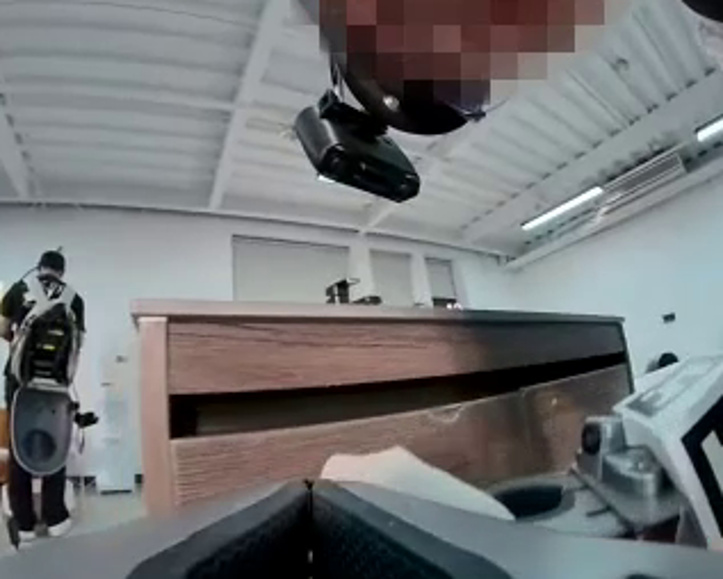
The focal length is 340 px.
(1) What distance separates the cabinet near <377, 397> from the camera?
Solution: 11.9 inches.
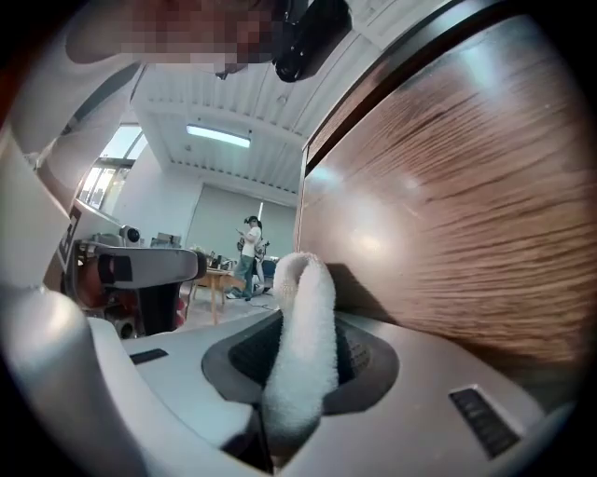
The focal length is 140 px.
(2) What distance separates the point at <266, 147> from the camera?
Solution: 104.1 inches.
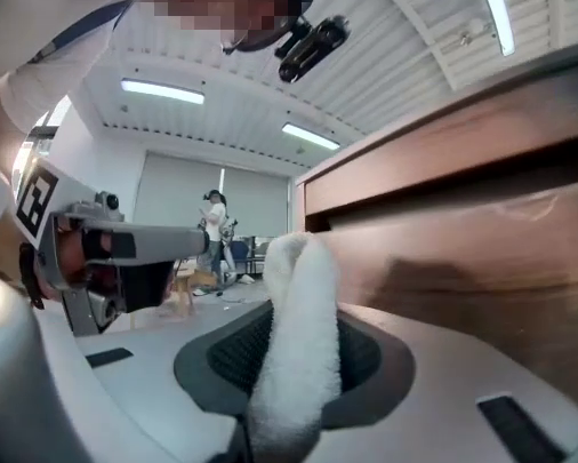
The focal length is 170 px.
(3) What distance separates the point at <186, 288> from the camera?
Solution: 45.8 inches.
